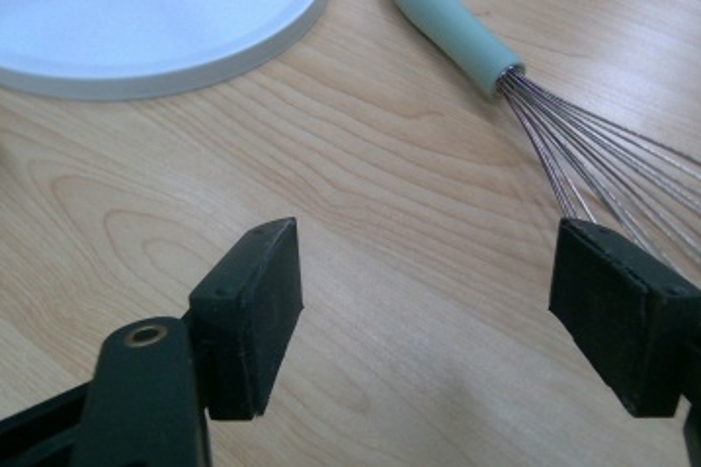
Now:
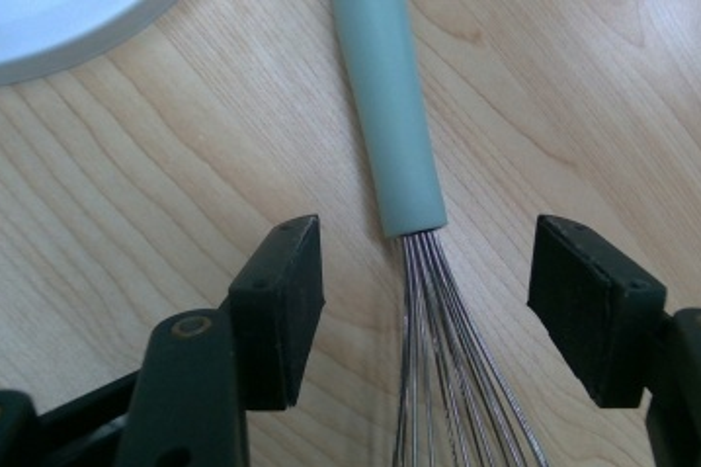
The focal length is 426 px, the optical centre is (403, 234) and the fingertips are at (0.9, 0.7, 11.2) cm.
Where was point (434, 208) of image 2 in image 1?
[505, 53]
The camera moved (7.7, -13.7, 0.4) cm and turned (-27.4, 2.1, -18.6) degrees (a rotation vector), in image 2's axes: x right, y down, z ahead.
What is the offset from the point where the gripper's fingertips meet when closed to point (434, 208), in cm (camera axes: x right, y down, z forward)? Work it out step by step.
Same point in image 1: (505, 53)
Lens distortion: small
Without the rotation = (505, 53) rotated by (27.4, -2.1, 18.6) degrees = (639, -202)
Shift in y = -202 - 208 = -410 px
Pixels from centre = -202 - 234 = -436 px
Depth = (focal length × move down - pixels from centre × move ahead) / shift = (426 × (-13.7) - (-436) × 0.4) / (-410) = (-5836.2 - (-174.4)) / (-410) = -5661.8 / (-410) = 13.8 cm
Right of the camera = (x - centre x) × depth / focal length = (434 - 403) × 13.8 / 426 = 1.0 cm
Down from the camera = (y - centre y) × depth / focal length = (208 - 234) × 13.8 / 426 = -0.8 cm
From the fingertips = (right, down, depth) - fingertips = (1.0, -0.8, 13.8) - (0.9, 0.7, 11.2) = (0.1, -1.5, 2.6) cm
Between the fingers? no
